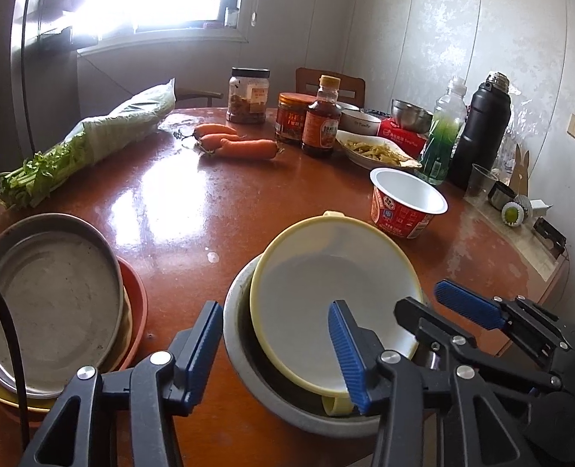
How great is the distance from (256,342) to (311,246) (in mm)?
71

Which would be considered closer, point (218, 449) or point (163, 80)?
point (218, 449)

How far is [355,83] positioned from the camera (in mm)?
1266

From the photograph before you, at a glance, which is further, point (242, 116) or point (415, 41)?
point (415, 41)

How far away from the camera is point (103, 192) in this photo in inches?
11.45

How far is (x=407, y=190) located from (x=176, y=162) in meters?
0.352

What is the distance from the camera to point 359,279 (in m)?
0.179

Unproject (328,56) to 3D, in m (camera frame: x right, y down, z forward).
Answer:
(0.259, -1.085, 1.340)

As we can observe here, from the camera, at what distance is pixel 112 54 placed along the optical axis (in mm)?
868

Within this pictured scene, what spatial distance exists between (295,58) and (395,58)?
0.576 m

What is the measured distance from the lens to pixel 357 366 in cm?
7.4

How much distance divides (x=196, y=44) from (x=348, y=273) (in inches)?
55.81

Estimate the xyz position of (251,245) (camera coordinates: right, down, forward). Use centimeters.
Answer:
(-3.5, 1.2, 25.8)

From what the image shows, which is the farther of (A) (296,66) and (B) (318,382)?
(A) (296,66)

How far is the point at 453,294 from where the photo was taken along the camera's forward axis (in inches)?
6.01

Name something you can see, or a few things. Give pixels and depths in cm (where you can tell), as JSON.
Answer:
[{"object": "yellow-rimmed bowl", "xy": [309, 289], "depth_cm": 16.4}, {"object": "steel plate", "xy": [49, 308]}, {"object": "red instant-noodle cup", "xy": [407, 205], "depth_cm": 26.8}, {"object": "orange plate", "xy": [137, 303], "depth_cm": 15.2}, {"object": "black flask", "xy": [480, 132], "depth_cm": 42.9}, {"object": "green bottle", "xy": [444, 140], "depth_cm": 42.7}]

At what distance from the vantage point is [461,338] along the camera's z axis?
0.320 ft

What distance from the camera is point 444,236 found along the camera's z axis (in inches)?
13.16
